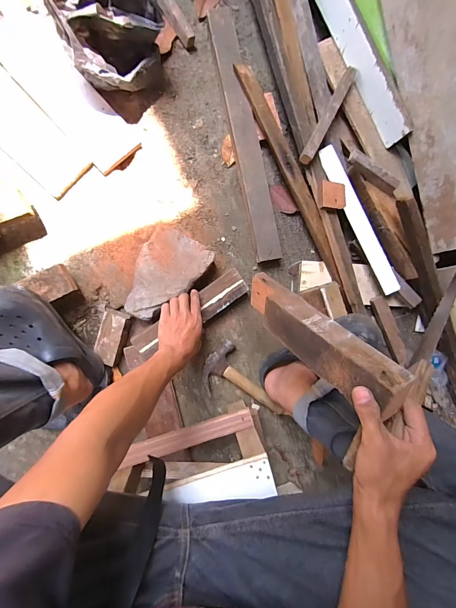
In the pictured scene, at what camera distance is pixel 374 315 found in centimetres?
72.5

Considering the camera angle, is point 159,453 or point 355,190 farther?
point 355,190

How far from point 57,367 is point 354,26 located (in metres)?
0.902

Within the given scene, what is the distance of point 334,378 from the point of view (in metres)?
0.371

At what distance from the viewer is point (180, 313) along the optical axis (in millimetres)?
592

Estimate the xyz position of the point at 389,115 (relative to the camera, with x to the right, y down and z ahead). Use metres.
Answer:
(0.343, -0.401, 0.648)

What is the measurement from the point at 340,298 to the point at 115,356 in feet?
1.661

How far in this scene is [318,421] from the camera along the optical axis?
1.735 ft

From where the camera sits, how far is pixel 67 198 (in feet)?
2.199

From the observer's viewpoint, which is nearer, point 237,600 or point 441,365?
point 237,600

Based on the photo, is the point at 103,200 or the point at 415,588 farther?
the point at 103,200

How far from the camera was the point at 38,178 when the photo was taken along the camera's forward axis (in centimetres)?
64.3

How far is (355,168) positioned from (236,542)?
0.710 meters

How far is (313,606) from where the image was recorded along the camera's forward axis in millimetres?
342

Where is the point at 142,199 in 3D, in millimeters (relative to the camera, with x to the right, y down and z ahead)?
(-197, -242, 703)

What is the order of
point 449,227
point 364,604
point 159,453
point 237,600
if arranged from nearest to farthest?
point 364,604
point 237,600
point 159,453
point 449,227

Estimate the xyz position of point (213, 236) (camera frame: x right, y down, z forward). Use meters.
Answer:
(-0.034, -0.158, 0.711)

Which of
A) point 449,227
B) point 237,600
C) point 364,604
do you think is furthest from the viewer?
point 449,227

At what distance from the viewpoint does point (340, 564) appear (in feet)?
1.146

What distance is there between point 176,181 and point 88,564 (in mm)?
673

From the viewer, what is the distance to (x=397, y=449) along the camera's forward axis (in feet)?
1.033

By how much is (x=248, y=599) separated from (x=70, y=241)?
702 millimetres

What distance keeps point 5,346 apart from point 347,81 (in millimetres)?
872
